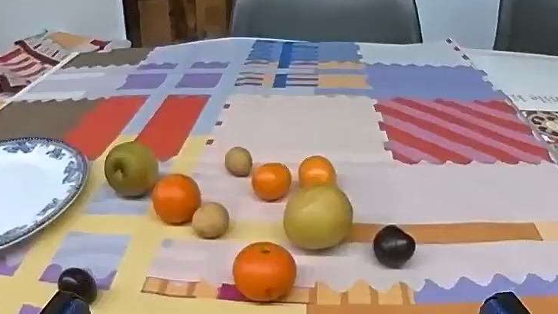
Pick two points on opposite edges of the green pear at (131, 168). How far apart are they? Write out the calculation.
True size ≈ 4.8 cm
Endpoints: (112, 188), (151, 149)
Apparent size = √((151 - 112)² + (188 - 149)²) = 55 px
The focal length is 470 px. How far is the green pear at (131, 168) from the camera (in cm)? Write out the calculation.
Distance = focal length · true size / apparent size = 470 · 4.8 / 55 = 41.0 cm
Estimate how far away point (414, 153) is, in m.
0.473
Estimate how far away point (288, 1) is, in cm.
87.4
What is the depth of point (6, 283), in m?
0.304
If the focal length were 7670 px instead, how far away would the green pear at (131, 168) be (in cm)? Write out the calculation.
Distance = focal length · true size / apparent size = 7670 · 4.8 / 55 = 669.4 cm
